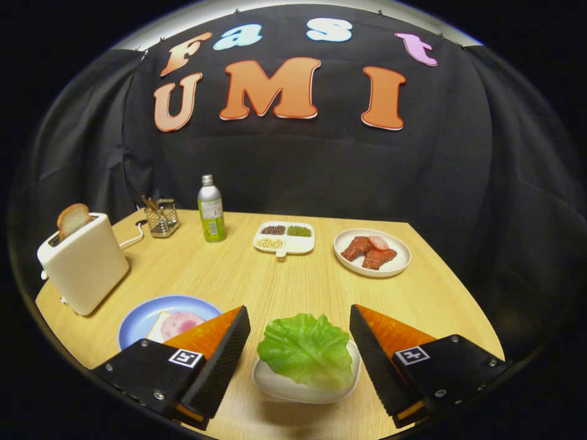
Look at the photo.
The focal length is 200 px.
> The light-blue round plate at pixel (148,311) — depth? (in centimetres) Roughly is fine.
23
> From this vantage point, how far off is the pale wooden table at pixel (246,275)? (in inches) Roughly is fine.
16
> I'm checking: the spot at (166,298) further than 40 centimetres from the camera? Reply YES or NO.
NO
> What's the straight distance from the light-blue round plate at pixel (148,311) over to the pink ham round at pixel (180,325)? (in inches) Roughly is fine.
3
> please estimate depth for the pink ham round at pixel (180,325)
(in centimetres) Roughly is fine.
23
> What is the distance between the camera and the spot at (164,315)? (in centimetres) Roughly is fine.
24
